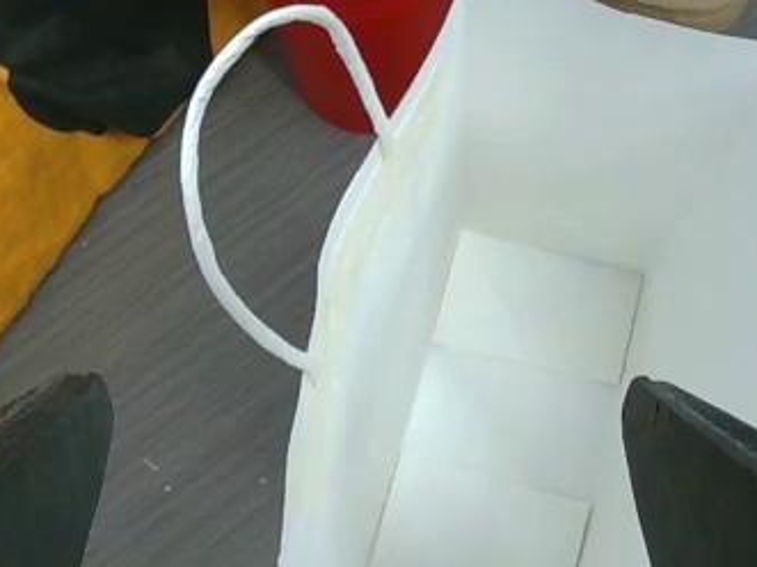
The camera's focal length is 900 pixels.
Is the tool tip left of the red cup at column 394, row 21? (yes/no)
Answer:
Yes
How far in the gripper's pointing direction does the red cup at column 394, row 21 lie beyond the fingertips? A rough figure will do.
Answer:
Around 12 inches
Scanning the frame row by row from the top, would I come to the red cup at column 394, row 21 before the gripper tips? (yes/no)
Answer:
Yes
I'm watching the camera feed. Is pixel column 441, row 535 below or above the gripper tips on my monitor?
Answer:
Below
